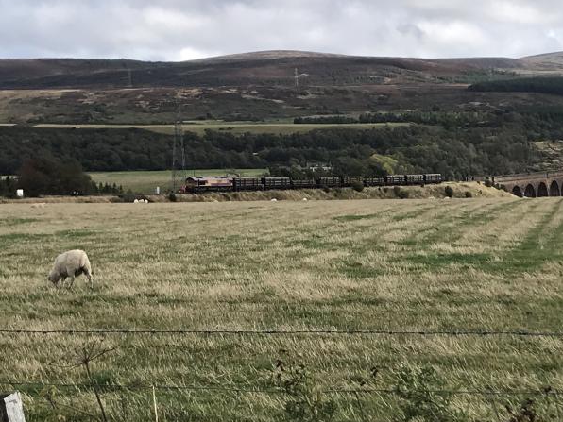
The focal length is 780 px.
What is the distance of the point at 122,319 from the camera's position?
44.4 feet

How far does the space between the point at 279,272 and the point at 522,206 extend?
4116 cm

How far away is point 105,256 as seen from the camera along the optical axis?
24.2 m

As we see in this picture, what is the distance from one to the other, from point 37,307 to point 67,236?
57.3ft

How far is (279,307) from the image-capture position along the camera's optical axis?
1454 centimetres

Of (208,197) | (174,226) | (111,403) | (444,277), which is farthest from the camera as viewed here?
(208,197)

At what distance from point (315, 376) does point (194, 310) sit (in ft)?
18.4

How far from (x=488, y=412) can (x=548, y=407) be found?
2.08 ft

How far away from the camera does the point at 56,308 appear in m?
14.7

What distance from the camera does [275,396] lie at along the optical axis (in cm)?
804

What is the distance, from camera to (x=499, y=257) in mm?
22211

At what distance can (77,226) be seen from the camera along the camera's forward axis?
125 ft

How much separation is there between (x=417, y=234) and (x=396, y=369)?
21.9 meters

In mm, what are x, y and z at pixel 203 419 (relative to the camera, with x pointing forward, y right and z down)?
(7614, -767, 2055)

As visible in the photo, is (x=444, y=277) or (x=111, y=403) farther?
(x=444, y=277)

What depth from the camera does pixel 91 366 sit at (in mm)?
9870

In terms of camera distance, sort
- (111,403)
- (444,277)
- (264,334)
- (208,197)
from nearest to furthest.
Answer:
(111,403) < (264,334) < (444,277) < (208,197)

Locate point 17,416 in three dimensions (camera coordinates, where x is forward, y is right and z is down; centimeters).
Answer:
(456, -155, 121)

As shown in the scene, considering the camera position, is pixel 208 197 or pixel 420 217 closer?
pixel 420 217

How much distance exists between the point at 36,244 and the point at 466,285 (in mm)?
16958

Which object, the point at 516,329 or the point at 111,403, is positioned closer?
the point at 111,403

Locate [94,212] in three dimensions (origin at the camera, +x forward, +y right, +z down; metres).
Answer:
(50.40, -12.02, 0.13)

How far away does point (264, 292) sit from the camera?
53.2 ft
